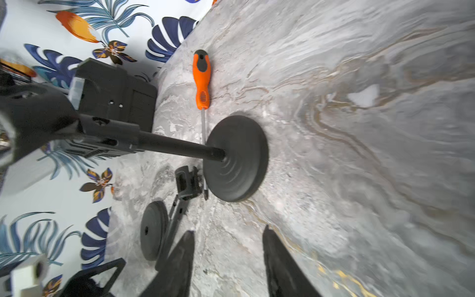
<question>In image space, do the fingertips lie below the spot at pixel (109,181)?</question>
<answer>yes</answer>
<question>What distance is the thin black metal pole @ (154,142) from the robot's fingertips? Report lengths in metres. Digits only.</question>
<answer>0.109</answer>
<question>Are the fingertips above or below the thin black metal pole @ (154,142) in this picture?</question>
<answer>below</answer>
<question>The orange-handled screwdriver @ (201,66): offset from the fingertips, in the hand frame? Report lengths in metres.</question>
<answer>left: 0.055, up: 0.073, forward: 0.272</answer>
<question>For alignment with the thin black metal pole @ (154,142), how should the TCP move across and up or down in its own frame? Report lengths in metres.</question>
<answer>left: 0.073, up: 0.020</answer>
